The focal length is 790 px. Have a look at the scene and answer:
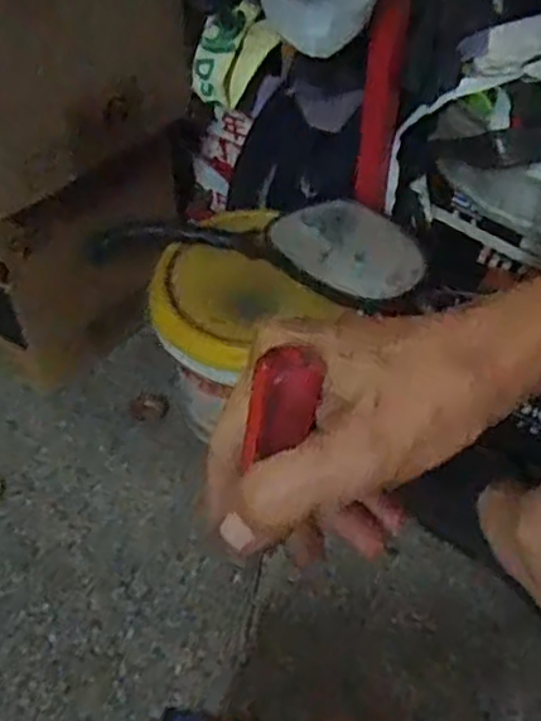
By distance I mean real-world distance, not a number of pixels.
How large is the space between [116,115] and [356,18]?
0.206 meters

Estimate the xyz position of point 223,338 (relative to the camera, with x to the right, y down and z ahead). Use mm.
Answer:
(-37, -18, 631)

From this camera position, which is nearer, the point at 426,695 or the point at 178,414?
the point at 426,695

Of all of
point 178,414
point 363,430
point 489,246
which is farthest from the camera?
point 178,414

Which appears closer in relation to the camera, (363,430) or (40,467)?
(363,430)

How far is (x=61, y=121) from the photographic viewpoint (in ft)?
1.876

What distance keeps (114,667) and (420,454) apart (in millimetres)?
462

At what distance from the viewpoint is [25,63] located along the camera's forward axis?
0.520m

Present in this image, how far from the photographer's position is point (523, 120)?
1.868 feet

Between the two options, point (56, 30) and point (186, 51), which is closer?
point (56, 30)

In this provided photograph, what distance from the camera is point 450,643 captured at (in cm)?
63.2

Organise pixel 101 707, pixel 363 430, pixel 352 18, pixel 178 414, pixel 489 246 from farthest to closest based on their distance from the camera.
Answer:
pixel 178 414 > pixel 489 246 > pixel 101 707 > pixel 352 18 > pixel 363 430

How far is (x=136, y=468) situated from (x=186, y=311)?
0.182 metres

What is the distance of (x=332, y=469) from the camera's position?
9.65 inches

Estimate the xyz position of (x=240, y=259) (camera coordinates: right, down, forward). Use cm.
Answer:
(-2.6, -8.8, 68.0)

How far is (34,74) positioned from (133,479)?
36.5 centimetres

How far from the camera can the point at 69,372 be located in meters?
0.788

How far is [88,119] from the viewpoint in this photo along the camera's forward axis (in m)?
0.590

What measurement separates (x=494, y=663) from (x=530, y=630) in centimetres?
4.7

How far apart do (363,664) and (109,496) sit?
262mm

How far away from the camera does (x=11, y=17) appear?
0.492 metres

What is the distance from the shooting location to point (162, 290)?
2.107 ft

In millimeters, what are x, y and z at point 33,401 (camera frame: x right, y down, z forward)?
(-229, 39, 773)
